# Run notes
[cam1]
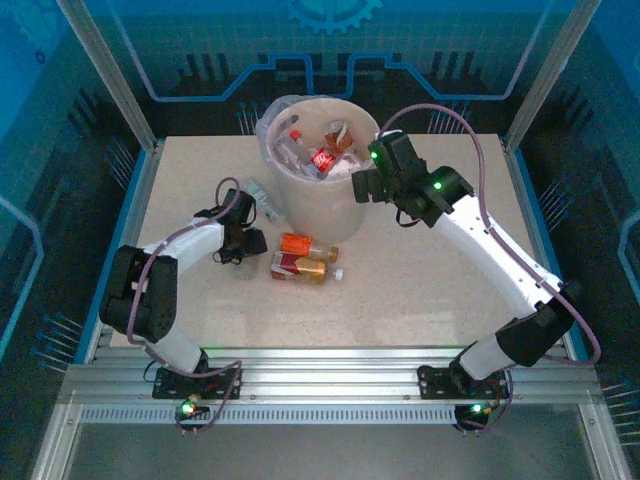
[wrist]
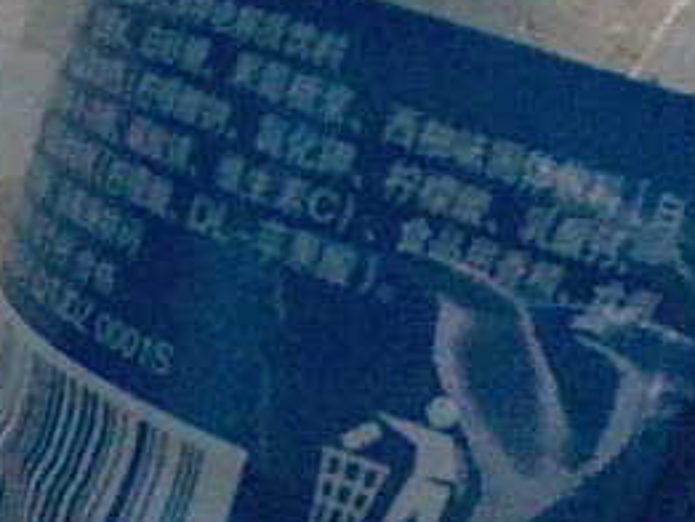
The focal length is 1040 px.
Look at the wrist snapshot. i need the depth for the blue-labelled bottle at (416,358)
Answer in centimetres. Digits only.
6.6
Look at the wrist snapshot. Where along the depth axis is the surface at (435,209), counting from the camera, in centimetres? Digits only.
6.5
